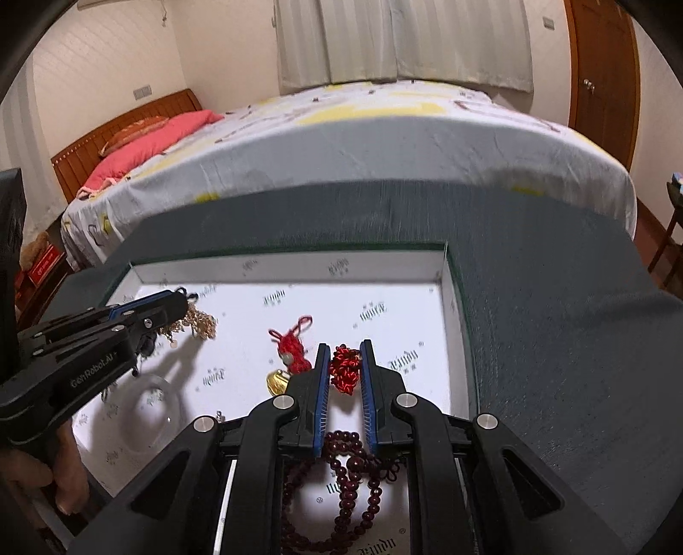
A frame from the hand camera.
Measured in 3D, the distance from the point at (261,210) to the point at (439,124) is twenty-eight centimetres.
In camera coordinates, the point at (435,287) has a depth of eighteen centimetres.
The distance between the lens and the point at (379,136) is thirty-three centimetres.
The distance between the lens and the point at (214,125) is one hundred four centimetres.
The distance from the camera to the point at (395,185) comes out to thirty-four centimetres.
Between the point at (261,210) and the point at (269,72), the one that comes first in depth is the point at (261,210).
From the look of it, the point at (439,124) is thirty centimetres from the camera.
